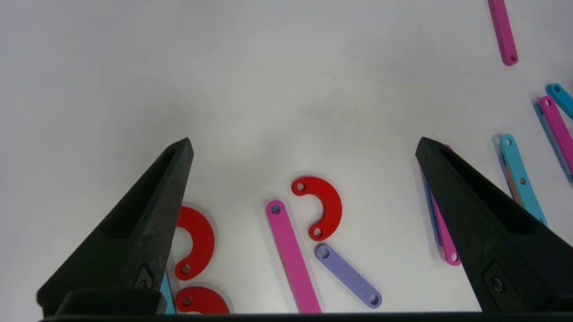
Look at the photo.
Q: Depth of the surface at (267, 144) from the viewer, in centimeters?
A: 31.2 cm
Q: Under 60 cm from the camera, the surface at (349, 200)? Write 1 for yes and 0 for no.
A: 1
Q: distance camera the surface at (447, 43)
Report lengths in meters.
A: 0.379 m
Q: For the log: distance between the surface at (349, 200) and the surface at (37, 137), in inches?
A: 12.6 in
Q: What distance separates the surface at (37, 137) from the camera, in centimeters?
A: 27.6 cm
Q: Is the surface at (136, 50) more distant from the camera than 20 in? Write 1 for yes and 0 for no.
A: 0
